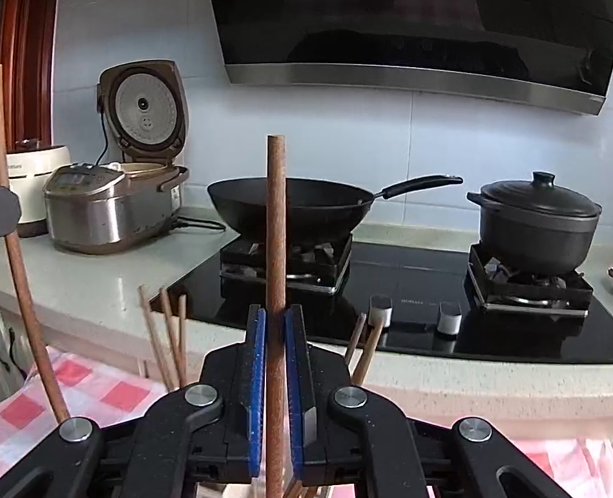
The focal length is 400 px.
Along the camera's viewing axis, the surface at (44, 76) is 1.059 m out.
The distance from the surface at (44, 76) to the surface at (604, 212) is 1.787 m.
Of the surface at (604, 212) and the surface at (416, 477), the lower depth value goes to the surface at (416, 477).
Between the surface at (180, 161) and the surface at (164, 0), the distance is 0.487 m.
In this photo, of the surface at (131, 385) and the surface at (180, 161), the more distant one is the surface at (180, 161).
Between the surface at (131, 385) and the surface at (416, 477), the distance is 0.577 m.
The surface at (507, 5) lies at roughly 0.611 m from the camera.
